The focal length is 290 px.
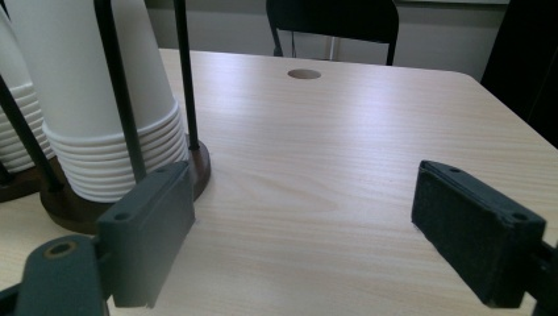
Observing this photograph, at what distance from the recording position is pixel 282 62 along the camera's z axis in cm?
46.7

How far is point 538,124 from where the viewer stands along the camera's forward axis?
1066 mm

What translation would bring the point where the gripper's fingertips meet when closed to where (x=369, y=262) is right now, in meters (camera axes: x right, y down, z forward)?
(0.040, 0.047, 0.040)

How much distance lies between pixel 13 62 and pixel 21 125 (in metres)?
0.058

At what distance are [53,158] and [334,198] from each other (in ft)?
0.670

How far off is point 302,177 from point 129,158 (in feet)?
0.379

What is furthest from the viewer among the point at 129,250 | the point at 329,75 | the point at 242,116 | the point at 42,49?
the point at 329,75

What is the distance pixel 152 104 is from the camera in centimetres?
15.7

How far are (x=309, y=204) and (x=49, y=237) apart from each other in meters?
0.154

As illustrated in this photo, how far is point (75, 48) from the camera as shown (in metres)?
0.126

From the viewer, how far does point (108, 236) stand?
2.52 inches

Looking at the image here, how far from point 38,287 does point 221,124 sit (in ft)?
0.785

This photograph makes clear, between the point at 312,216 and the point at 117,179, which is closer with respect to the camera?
the point at 117,179

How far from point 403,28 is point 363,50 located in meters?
0.195

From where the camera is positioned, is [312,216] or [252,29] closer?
[312,216]

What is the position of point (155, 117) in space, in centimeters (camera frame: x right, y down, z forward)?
(-6.9, -2.3, 16.1)

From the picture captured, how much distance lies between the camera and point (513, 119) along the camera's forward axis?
30.8 cm

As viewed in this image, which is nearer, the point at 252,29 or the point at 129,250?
the point at 129,250

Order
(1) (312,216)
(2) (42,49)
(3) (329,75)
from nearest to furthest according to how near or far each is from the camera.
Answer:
(2) (42,49)
(1) (312,216)
(3) (329,75)

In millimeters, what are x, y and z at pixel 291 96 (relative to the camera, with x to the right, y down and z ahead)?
(16, -75, 345)

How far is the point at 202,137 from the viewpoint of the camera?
0.258 m

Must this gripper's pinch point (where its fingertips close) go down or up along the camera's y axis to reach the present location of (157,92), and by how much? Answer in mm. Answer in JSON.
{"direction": "up", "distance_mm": 45}

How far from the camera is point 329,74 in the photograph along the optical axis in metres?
0.420

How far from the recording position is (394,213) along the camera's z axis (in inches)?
7.21

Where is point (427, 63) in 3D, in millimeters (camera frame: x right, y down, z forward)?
(719, -457, 1368)

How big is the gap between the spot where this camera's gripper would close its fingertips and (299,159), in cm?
12.1

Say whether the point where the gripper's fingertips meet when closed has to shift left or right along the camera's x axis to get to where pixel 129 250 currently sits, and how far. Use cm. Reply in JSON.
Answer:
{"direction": "left", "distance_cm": 4.3}
